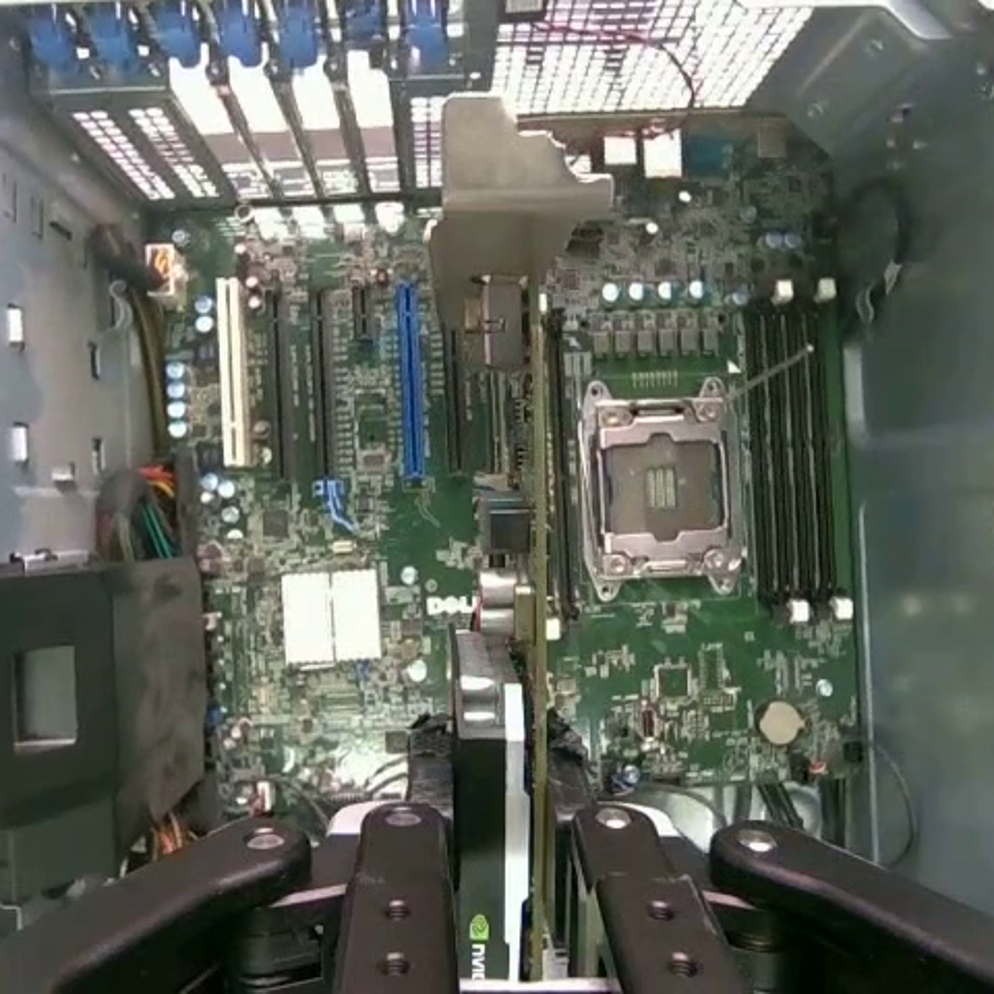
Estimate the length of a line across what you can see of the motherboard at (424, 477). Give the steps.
True size ≈ 30.2 cm
Opposite edges: (200, 494), (840, 447)
Size in the image = sqrt((840 - 200)^2 + (494 - 447)^2) = 642 px
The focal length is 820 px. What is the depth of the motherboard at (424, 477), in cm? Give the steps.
Distance = focal length * true size / size in the image = 820 * 30.2 / 642 = 38.6 cm
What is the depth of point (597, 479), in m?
0.384
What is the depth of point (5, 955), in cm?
7.5
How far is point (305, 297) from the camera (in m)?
0.385
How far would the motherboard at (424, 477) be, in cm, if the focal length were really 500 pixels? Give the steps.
Distance = focal length * true size / size in the image = 500 * 30.2 / 642 = 23.5 cm
